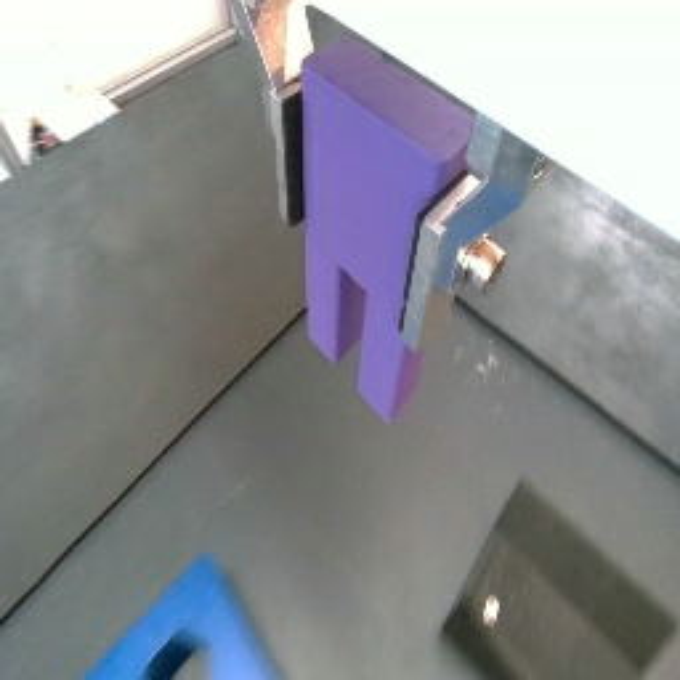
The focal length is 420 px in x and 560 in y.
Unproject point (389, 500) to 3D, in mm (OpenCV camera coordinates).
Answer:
(50, 104, 364)

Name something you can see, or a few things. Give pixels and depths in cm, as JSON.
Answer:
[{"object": "fixture", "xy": [556, 609], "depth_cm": 31.5}]

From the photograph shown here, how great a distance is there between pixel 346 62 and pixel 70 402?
1.046ft

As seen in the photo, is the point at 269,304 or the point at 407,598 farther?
the point at 269,304

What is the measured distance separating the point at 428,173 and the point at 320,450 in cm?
30.0

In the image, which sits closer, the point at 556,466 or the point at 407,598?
the point at 407,598

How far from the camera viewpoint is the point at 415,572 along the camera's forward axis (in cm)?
33.5

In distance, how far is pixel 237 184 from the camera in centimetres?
41.4

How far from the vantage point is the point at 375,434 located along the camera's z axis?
39.5cm

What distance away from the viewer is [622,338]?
38.8 cm

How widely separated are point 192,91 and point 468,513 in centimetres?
38.3

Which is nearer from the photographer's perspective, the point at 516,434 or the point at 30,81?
the point at 516,434

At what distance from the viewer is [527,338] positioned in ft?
1.40

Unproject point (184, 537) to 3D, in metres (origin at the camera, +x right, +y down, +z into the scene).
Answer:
(-0.124, 0.124, 0.349)

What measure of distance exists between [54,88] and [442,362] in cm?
47.5

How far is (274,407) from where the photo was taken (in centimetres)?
40.9

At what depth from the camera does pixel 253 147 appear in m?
0.42

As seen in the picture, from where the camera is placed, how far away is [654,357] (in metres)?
0.38
